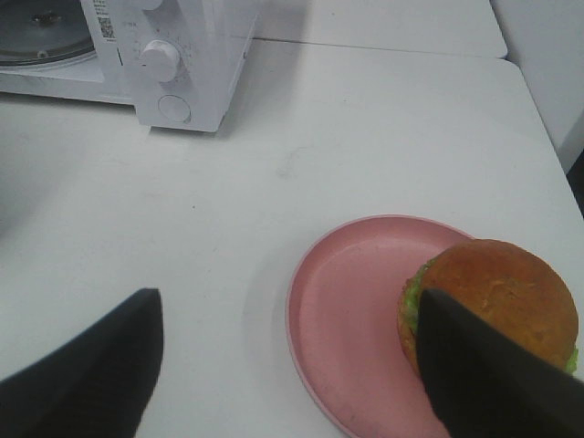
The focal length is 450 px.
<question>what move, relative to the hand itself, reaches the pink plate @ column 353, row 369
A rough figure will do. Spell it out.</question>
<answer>Right: five centimetres, down: eighteen centimetres and forward: eighteen centimetres.</answer>
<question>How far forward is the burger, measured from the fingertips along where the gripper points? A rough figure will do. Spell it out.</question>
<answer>Fifteen centimetres.</answer>
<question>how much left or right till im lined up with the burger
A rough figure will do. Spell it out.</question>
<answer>Right: fourteen centimetres.</answer>
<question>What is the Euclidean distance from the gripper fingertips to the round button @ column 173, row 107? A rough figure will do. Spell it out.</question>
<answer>Forty-three centimetres.</answer>
